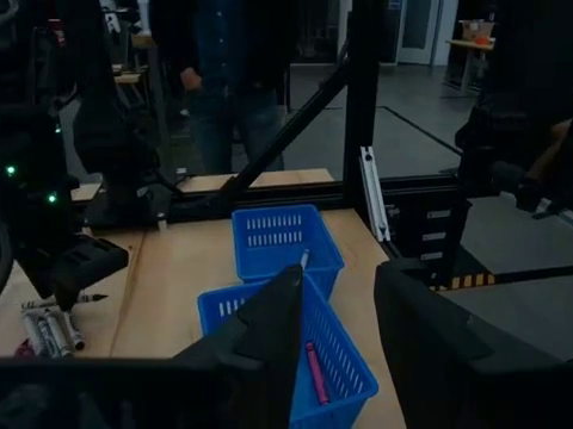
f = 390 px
How far back from the lens is the point at (340,346)? Tell me briefly. -> It's roughly 324 mm from the lens.
depth from camera for the point at (476,249)
Tell me briefly. -> I'd estimate 2179 mm.
How distant is the point at (139,204) from the point at (340,346)? Tell me briefly. -> The distance is about 403 mm.
Note to self: check how much farther the point at (432,60) is from the camera than the point at (426,213). Tell me briefly. -> Looks like 4121 mm.
Of the point at (25,95) and the point at (139,204), is the latter farther from the camera? Yes or no? -> Yes
The point at (476,249) and the point at (44,118): distance? Tell me briefly. -> Close to 2291 mm.
need distance the point at (426,213) to the point at (25,95)
Tell me briefly. -> Approximately 590 mm.
